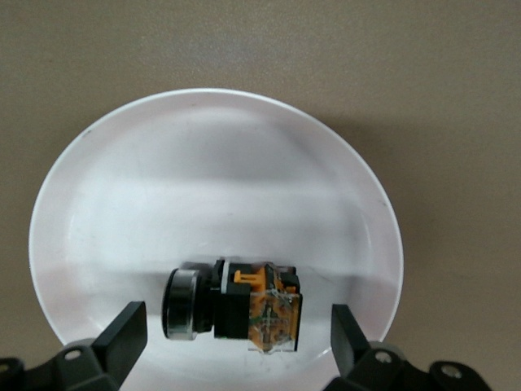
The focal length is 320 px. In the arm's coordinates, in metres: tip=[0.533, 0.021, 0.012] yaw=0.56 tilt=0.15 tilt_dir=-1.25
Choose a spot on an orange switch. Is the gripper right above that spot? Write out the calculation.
Orange switch: at (237, 309)
Where the gripper would land: (241, 311)
Error right in the picture ≈ -0.001 m
Error up in the picture ≈ 0.010 m
Picture right, in the arm's axes = (cos(yaw), sin(yaw)) = (cos(0.56), sin(0.56)) = (0.847, 0.531)
Picture up, in the arm's axes = (-sin(yaw), cos(yaw)) = (-0.531, 0.847)
Move = error right * picture right + error up * picture up = -0.001 * (0.847, 0.531) + 0.010 * (-0.531, 0.847) = (-0.006, 0.008) m
Target = tip + move = (0.533, 0.021) + (-0.006, 0.008) = (0.527, 0.029) m
Length of the move = sqrt((-0.006)^2 + 0.008^2) = 0.010 m
Lined up (within 0.02 m)? 0.010 < 0.02, so yes
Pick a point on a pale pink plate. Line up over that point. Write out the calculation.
Pale pink plate: at (212, 163)
Where the gripper would land: (241, 311)
Error right in the picture ≈ -0.013 m
Error up in the picture ≈ 0.075 m
Picture right, in the arm's axes = (cos(yaw), sin(yaw)) = (cos(0.56), sin(0.56)) = (0.847, 0.531)
Picture up, in the arm's axes = (-sin(yaw), cos(yaw)) = (-0.531, 0.847)
Move = error right * picture right + error up * picture up = -0.013 * (0.847, 0.531) + 0.075 * (-0.531, 0.847) = (-0.051, 0.057) m
Target = tip + move = (0.533, 0.021) + (-0.051, 0.057) = (0.482, 0.078) m
Length of the move = sqrt((-0.051)^2 + 0.057^2) = 0.076 m
Lined up before moving (within 0.02 m)? 0.076 >= 0.02, so no
